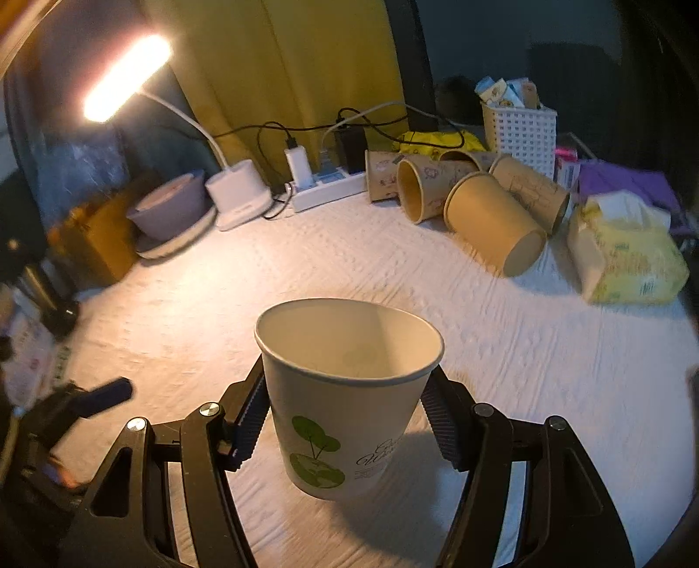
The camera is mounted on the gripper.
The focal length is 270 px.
lens-to-white paper cup seen at x=345, y=393 distance: 7.1 centimeters
camera depth of the point at x=421, y=383: 8.3 centimeters
farther from camera (the point at x=303, y=441 vs the white basket seen at x=520, y=127): the white basket seen at x=520, y=127
depth reading for the point at x=194, y=315: 25.8 centimeters
sensor-to-point at x=309, y=170 distance: 36.7 centimeters
camera-to-point at x=557, y=330 distance: 15.2 centimeters
depth at the point at x=115, y=278: 35.0 centimeters
the point at x=417, y=142 z-depth: 30.7 centimeters
